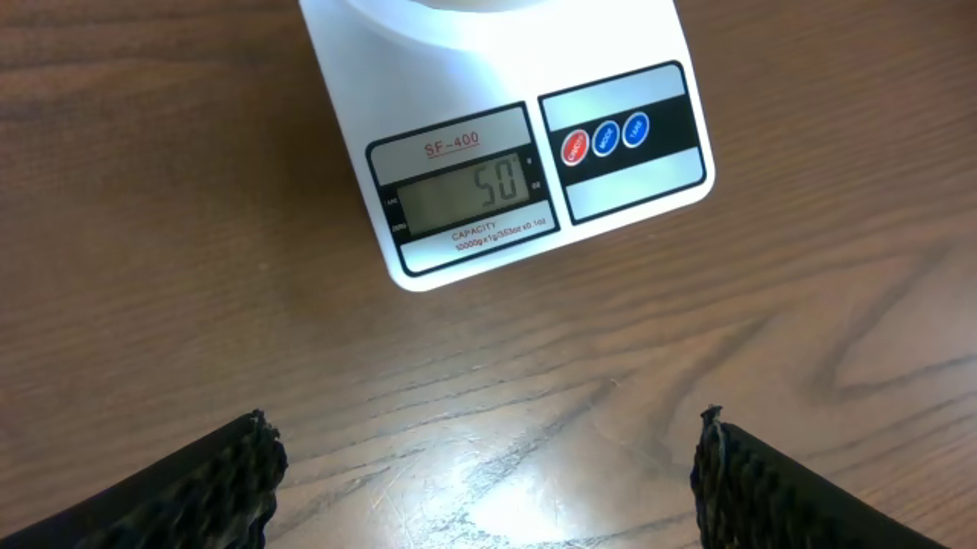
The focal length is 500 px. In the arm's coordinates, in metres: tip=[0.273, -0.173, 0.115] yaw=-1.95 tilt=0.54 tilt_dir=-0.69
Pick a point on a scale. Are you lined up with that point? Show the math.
Scale: pixel (521, 109)
Spot straight below the gripper: (440, 368)
Gap right in the picture ≈ 0.029 m
Gap up in the picture ≈ 0.107 m
Picture right, in the arm's axes = (cos(yaw), sin(yaw)) = (cos(-1.95), sin(-1.95)) = (-0.370, -0.929)
Picture up, in the arm's axes = (-sin(yaw), cos(yaw)) = (0.929, -0.370)
Move = gap right · picture right + gap up · picture up = 0.029 · (-0.370, -0.929) + 0.107 · (0.929, -0.370) = (0.089, -0.067) m
New position = tip + move = (0.273, -0.173) + (0.089, -0.067) = (0.362, -0.240) m
Distance to move = √(0.089² + (-0.067)²) = 0.111 m
Lined up (within 0.02 m)? 0.111 ≥ 0.02, so no
